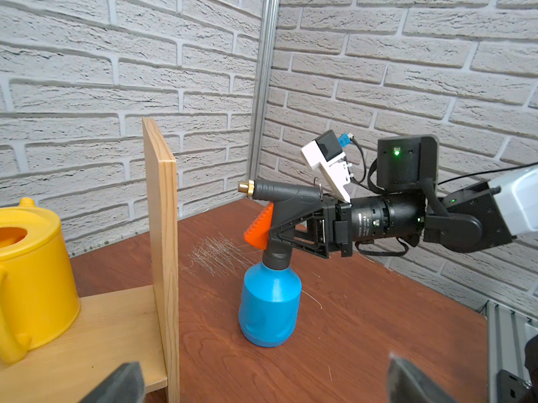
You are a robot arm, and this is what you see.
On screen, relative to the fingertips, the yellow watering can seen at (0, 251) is higher.
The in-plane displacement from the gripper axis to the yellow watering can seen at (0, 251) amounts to 23.5 centimeters left and 3.9 centimeters down.
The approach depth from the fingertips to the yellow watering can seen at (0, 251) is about 13.4 centimeters.
